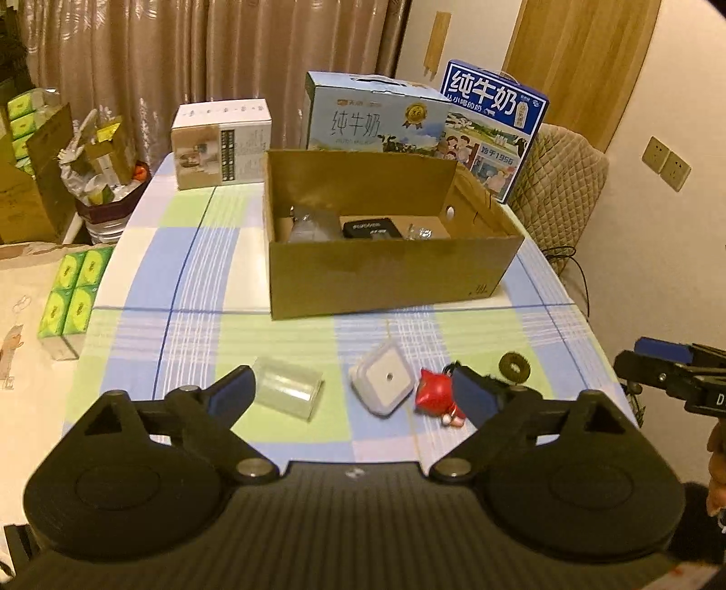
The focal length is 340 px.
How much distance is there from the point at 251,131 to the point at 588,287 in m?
1.105

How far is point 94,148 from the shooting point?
29.91 inches

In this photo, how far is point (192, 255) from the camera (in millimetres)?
468

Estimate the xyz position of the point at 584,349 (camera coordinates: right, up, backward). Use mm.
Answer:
(385, -104, -467)

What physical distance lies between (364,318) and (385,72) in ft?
4.257

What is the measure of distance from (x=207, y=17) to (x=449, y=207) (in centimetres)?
126.4

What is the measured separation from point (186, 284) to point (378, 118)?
1.457 ft

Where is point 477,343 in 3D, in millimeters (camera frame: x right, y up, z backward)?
(171, -77, -448)

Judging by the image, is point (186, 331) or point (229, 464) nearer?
point (229, 464)

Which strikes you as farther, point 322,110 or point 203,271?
point 322,110

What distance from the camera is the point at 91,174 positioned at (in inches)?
32.01

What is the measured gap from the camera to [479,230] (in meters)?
0.513

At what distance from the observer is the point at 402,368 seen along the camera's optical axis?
36.3 cm

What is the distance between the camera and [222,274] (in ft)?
1.493

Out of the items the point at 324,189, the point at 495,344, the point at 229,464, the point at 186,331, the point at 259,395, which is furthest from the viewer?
the point at 324,189

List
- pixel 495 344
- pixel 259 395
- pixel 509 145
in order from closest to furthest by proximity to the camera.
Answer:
pixel 259 395 < pixel 495 344 < pixel 509 145

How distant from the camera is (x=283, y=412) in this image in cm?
34.0

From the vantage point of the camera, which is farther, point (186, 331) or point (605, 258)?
point (605, 258)

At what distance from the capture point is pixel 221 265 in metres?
0.466

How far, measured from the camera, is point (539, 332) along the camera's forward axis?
0.479 m

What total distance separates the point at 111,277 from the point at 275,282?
0.276 metres

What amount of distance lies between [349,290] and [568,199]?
850 mm

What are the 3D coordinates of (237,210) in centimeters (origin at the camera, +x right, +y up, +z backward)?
(-20.5, 13.5, -55.6)
